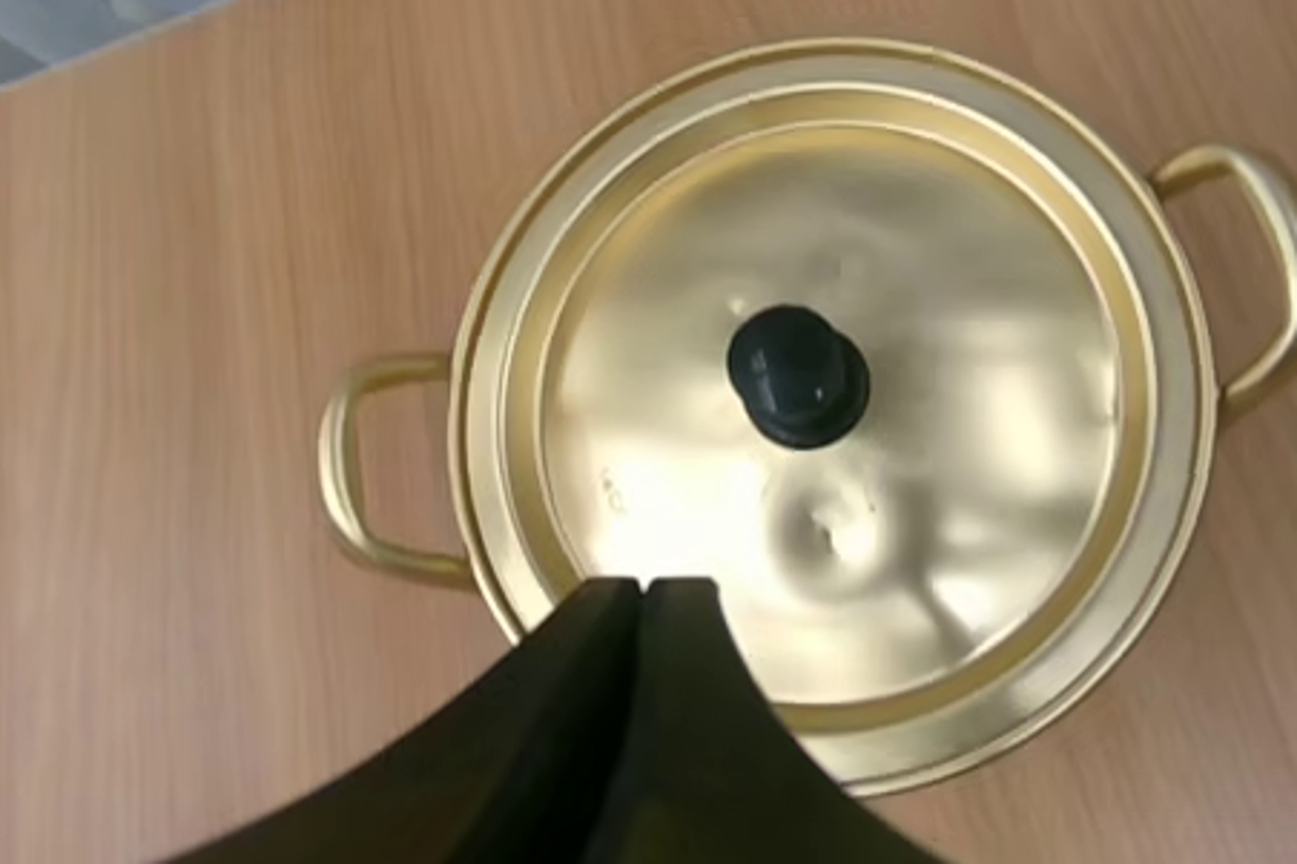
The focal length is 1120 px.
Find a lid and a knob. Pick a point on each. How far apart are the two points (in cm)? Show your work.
Lid: pixel (979, 394), depth ~ 24.3 cm
Knob: pixel (799, 374), depth ~ 22.3 cm
Difference in the image plane ~ 4.0 cm
Depth difference = 24.3 - 22.3 = 2.0 cm
Total distance = sqrt(difference in the image plane**2 + depth difference**2) = sqrt(4.0**2 + 2.0**2) = 4.5 cm
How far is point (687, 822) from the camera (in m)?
0.066
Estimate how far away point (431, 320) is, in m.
0.361
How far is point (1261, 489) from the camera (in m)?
0.286
